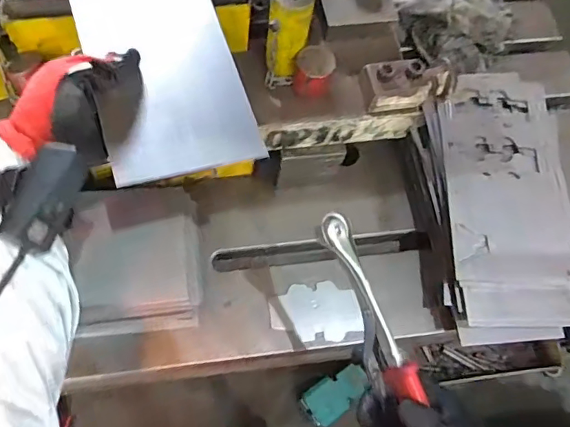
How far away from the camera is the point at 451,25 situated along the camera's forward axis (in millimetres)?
687

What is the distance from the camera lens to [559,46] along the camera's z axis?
91.58 inches

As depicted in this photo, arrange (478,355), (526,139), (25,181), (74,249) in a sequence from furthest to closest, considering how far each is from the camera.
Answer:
1. (478,355)
2. (526,139)
3. (74,249)
4. (25,181)

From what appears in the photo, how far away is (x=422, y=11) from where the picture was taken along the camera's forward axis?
71.8cm

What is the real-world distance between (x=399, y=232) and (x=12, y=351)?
46.4cm

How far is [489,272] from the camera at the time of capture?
1.775 feet

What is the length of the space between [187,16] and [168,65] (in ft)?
0.190

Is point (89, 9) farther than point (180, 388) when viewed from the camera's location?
No

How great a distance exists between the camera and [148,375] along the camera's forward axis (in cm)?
49.6

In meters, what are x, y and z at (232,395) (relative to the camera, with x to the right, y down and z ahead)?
(-0.157, 0.536, 1.380)

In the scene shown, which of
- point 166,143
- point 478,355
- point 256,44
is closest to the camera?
point 166,143

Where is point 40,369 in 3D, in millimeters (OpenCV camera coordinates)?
(-161, 103, 301)

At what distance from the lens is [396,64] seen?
48.8 centimetres

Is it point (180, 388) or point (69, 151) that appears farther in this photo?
point (180, 388)

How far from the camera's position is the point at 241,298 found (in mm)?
555

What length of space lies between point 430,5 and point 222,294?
0.506 meters

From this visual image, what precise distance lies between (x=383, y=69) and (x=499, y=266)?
0.831 ft

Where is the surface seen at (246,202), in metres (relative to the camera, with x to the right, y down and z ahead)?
(-0.050, -0.013, 0.594)

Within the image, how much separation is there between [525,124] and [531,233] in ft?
0.469

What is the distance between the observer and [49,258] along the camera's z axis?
0.318 metres

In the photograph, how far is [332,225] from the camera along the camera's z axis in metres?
0.371

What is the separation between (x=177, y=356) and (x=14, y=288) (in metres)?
0.260

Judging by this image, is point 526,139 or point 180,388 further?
point 180,388
